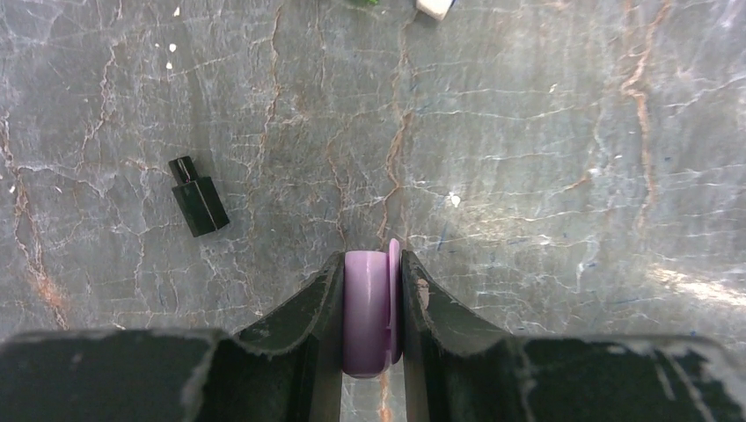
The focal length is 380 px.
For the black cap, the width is 16 millimeters.
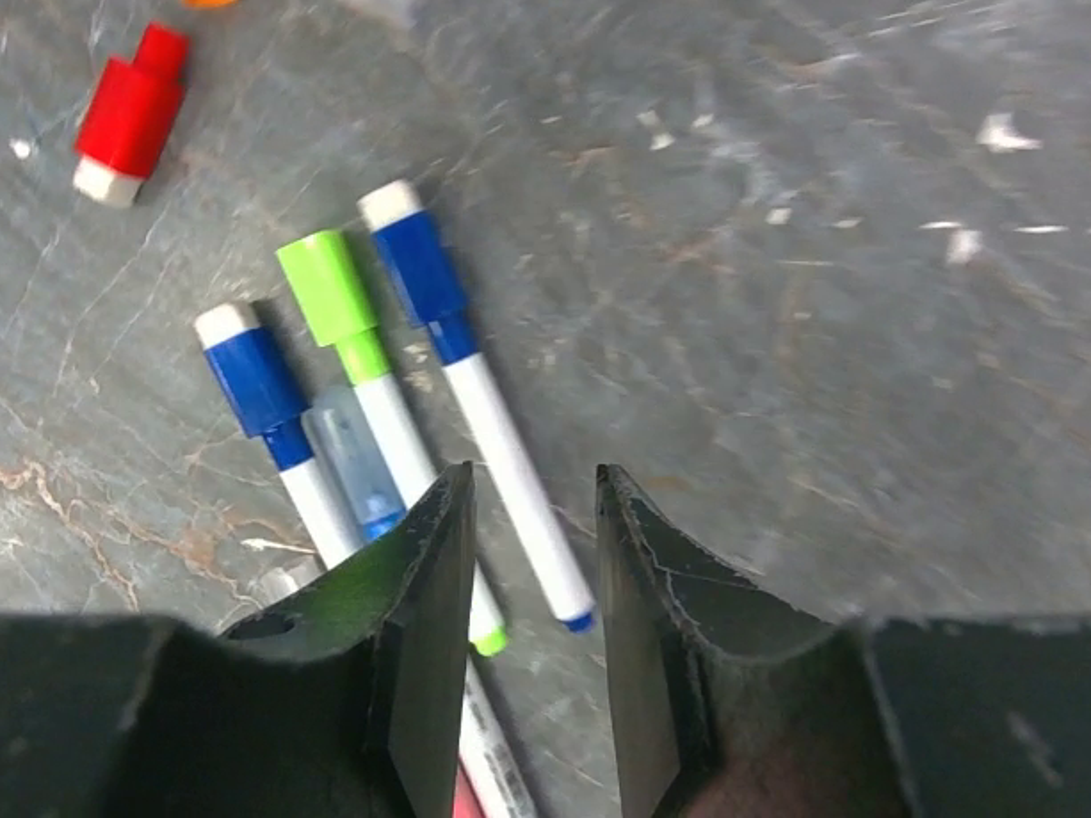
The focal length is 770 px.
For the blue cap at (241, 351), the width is 15 millimeters.
